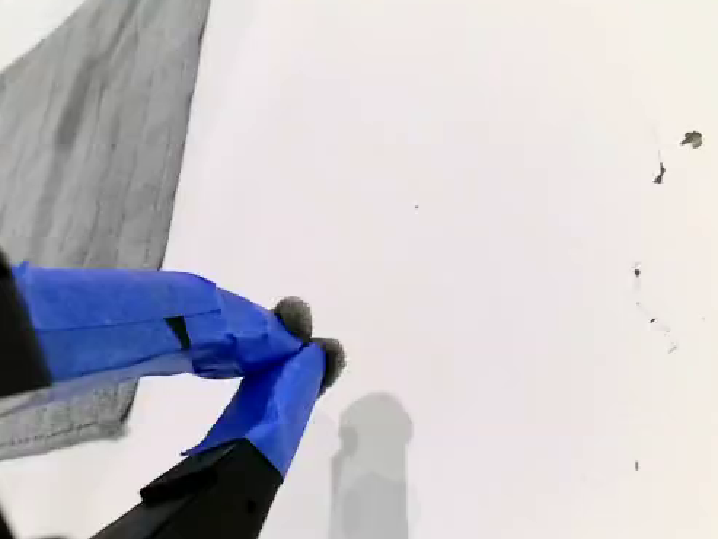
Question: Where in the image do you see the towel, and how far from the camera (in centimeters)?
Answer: (85, 139), 36.5 cm

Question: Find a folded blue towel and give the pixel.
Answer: I can't find the folded blue towel in this picture.

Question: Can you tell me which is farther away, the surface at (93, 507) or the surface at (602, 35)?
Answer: The surface at (93, 507) is the more distant one.

